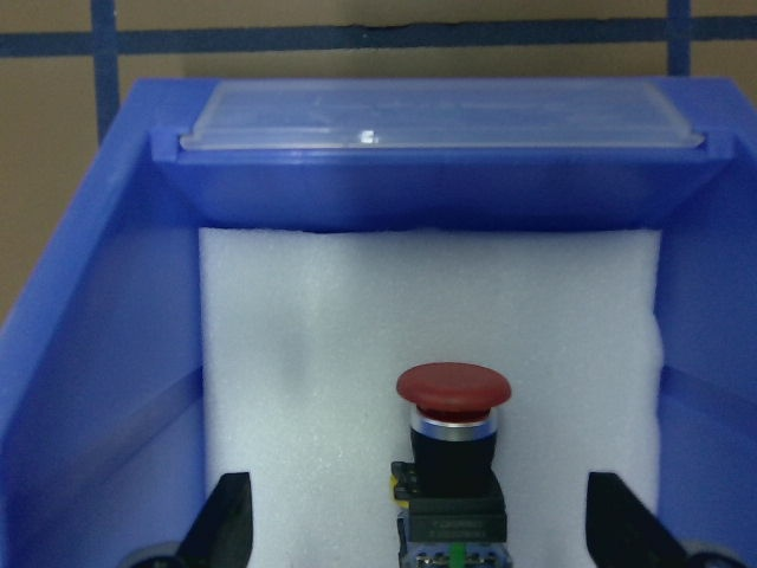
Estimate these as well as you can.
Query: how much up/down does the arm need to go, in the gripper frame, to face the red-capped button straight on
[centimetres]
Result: 2.2 centimeters up.
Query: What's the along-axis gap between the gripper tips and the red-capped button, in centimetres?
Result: 2.1 centimeters.
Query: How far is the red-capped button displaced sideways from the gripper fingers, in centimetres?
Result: 0.7 centimeters to the right.
